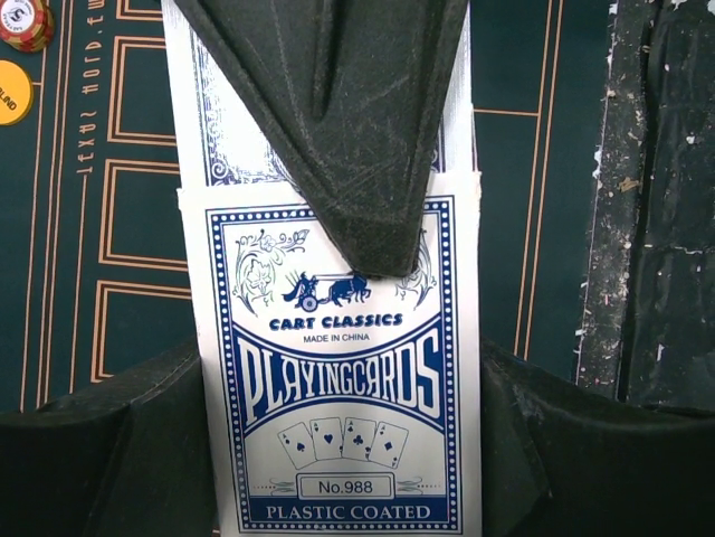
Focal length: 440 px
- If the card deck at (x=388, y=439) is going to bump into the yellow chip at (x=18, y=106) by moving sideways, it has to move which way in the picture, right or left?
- Left.
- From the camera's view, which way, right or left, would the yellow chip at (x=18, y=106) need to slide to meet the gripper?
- Right.
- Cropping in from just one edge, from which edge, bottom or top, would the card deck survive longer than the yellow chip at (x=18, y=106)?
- Top.
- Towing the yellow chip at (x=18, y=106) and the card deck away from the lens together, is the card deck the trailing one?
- Yes.
